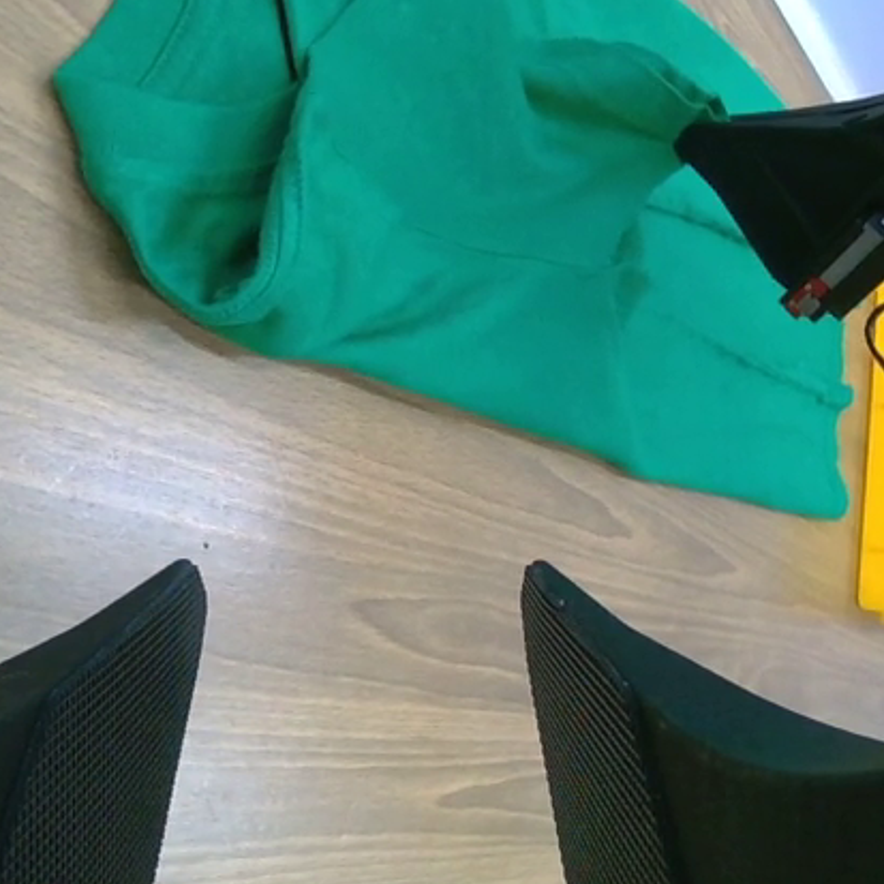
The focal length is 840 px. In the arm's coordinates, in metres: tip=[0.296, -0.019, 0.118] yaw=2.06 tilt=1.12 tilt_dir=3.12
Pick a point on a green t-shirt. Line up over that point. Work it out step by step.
Green t-shirt: at (390, 163)
Where the gripper would land: (86, 541)
Gap right in the picture ~ 0.104 m
Gap up in the picture ~ 0.127 m
Picture right, in the arm's axes = (cos(yaw), sin(yaw)) = (cos(2.06), sin(2.06)) = (-0.470, 0.883)
Picture up, in the arm's axes = (-sin(yaw), cos(yaw)) = (-0.883, -0.470)
Move = gap right * picture right + gap up * picture up = 0.104 * (-0.470, 0.883) + 0.127 * (-0.883, -0.470) = (-0.161, 0.032) m
New position = tip + move = (0.296, -0.019) + (-0.161, 0.032) = (0.135, 0.013) m
Length of the move = sqrt((-0.161)**2 + 0.032**2) = 0.164 m
Lined up before the move (within 0.02 m)? 0.164 >= 0.02, so no
